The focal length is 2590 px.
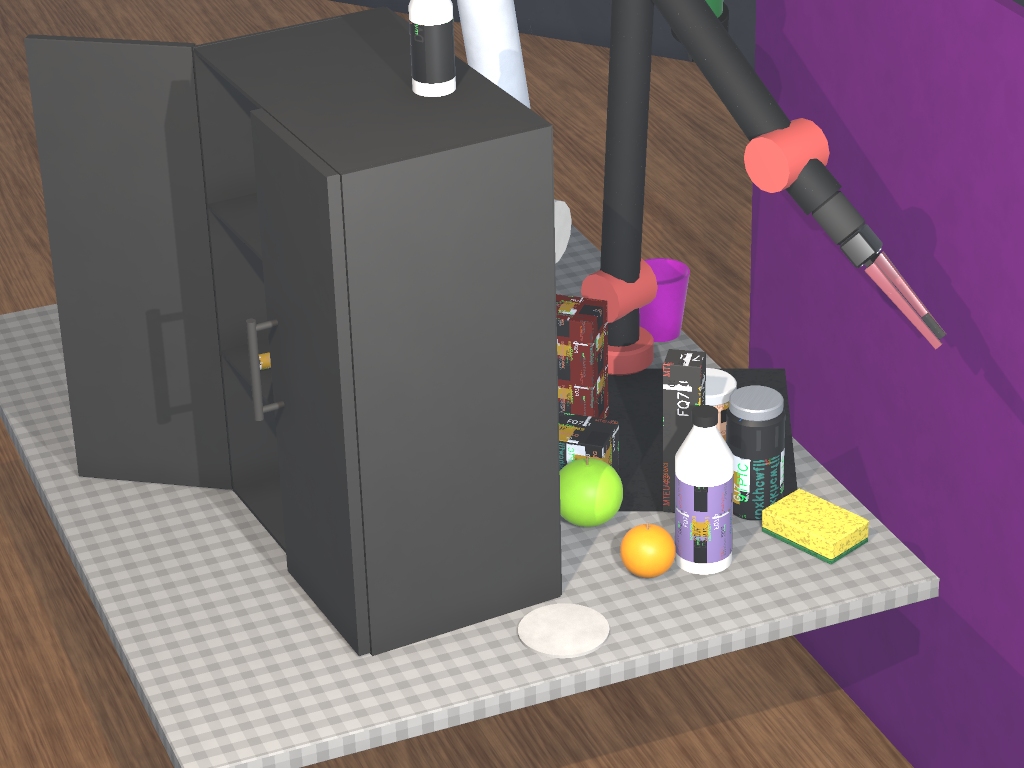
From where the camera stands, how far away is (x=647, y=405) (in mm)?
3343

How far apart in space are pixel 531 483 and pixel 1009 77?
2.880 feet

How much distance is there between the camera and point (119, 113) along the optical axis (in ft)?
9.718

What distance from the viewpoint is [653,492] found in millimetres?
3154

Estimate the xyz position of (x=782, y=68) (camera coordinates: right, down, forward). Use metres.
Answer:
(0.403, -0.470, 3.853)

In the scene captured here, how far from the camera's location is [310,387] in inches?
109.67

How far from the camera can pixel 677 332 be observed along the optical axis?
3502mm

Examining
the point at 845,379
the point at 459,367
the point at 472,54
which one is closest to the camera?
the point at 459,367

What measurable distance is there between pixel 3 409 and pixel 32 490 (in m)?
1.358

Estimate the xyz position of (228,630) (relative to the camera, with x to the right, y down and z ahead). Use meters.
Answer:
(-0.320, 0.278, 2.920)

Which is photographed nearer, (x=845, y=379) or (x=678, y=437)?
(x=678, y=437)

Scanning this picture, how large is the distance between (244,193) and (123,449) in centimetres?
38.9

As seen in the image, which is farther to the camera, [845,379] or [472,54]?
[845,379]

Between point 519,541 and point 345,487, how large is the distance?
0.239 m

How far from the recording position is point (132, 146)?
117.30 inches

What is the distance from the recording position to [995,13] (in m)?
3.264

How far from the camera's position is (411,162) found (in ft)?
8.589
